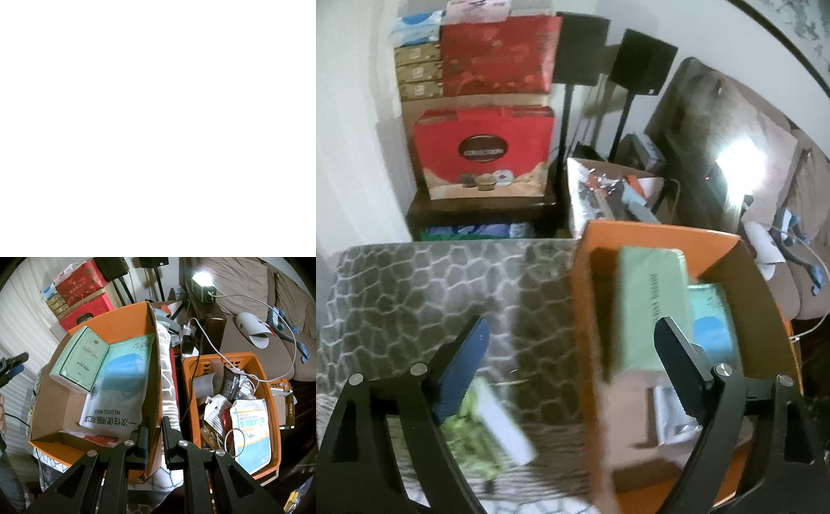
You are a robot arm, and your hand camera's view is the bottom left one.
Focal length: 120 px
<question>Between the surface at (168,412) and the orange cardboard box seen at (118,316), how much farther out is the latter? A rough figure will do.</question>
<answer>4 cm</answer>
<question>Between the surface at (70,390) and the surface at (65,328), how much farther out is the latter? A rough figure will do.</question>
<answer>27 cm</answer>
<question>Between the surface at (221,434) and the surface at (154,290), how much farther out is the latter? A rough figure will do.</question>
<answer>56 cm</answer>
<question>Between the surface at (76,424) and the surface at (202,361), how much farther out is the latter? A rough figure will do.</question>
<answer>9 cm</answer>
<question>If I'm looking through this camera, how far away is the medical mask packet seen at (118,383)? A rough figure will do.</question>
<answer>21 cm</answer>
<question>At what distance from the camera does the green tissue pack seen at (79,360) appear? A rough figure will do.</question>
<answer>20 cm</answer>
